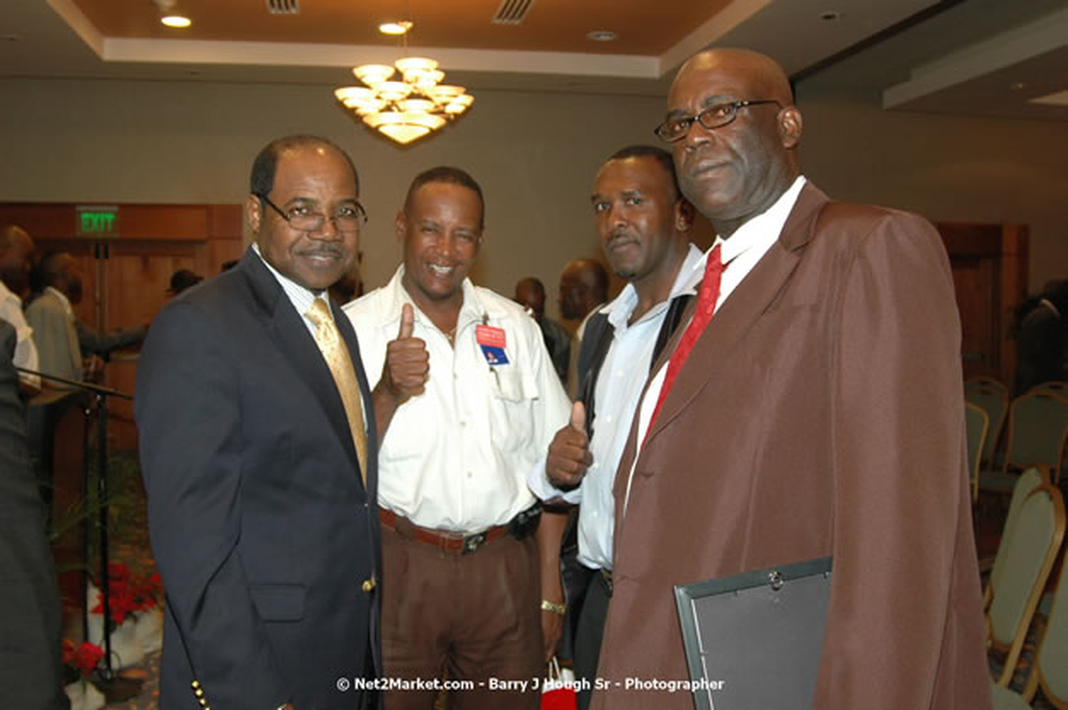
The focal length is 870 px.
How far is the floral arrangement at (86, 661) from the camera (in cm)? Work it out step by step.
Edge pixels: (62, 655), (104, 655)
Real span: about 17.6 cm
Span in pixels = 104 - 62 = 42 px
Distance = focal length * real span / span in pixels = 870 * 17.6 / 42 = 364.6 cm
